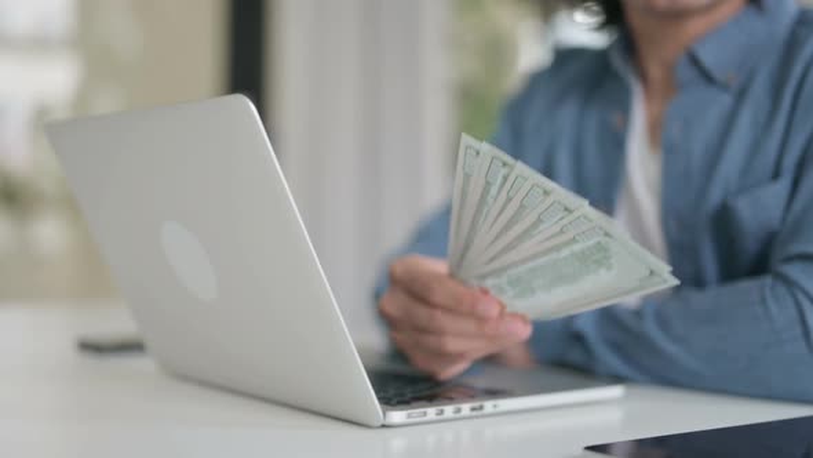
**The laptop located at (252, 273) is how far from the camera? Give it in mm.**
1081 mm.

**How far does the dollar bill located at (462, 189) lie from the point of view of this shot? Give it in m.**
I'd say 1.098 m.

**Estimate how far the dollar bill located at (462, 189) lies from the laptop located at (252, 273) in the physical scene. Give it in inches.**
Around 6.4 in.

